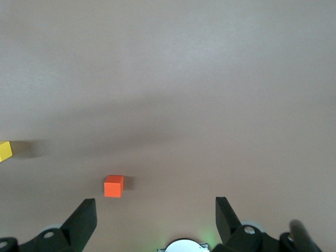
The camera sees the spot at pixel column 306, row 225 at a depth of 28.4 inches.
The camera is separated from the yellow cube at column 5, row 150 by 24.0 inches.
As for the spot at pixel column 77, row 176 and the spot at pixel column 308, row 27, the farther away is the spot at pixel column 77, row 176.
The scene depth at the spot at pixel column 33, row 56 is 22.3 inches.
From the lens, the spot at pixel column 175, row 120 is about 24.3 inches away.
The distance between the lens and the spot at pixel column 147, row 81 is 23.2 inches.
